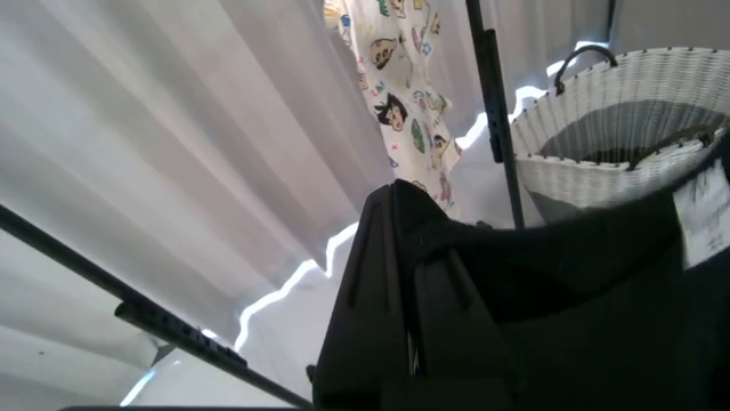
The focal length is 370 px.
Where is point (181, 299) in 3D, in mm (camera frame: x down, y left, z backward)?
(321, 616, -1254)

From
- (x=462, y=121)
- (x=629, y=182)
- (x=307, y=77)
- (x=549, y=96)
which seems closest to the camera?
(x=629, y=182)

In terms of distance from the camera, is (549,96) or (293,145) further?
(293,145)

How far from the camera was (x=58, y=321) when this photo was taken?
109.1 cm

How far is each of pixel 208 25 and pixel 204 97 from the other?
0.597 feet

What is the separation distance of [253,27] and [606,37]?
4.647 feet

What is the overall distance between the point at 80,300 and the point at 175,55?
78.7 centimetres

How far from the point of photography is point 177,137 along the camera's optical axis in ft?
3.29

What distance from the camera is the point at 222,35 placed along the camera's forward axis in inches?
37.15

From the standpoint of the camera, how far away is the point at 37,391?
3.585 feet

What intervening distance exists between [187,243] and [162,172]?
0.26 metres

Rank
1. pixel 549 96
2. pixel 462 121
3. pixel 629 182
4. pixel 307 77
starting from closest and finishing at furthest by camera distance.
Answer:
pixel 629 182
pixel 549 96
pixel 307 77
pixel 462 121

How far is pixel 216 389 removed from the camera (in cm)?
121.3

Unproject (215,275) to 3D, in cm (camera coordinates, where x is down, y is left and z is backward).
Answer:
(24.4, 51.2, -128.0)

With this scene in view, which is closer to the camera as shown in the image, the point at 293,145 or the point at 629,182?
the point at 629,182

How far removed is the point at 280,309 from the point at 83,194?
0.70 m

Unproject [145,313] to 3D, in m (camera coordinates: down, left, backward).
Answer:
(0.159, 0.320, -0.541)

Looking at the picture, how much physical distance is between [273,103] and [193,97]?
0.742ft

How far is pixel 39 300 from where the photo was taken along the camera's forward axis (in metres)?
1.03

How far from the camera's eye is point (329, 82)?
116.5 centimetres

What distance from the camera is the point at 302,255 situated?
145.4 centimetres

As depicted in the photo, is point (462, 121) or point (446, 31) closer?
point (446, 31)

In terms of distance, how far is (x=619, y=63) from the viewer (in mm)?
864
